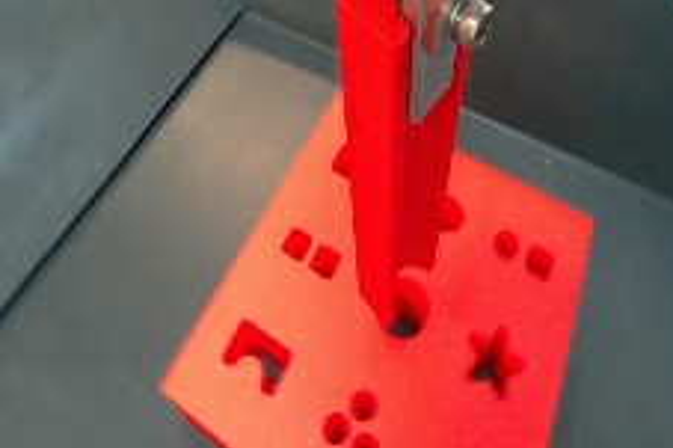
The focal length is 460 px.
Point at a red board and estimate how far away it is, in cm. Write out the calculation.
Position in the image: (351, 422)
Opposite edges: (235, 264), (548, 421)
Apparent size = √((548 - 235)² + (421 - 264)²) = 350 px
True size ≈ 22.6 cm
Depth = focal length · true size / apparent size = 460 · 22.6 / 350 = 29.7 cm
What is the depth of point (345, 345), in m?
0.31
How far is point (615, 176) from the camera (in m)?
0.43
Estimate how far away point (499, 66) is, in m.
0.44
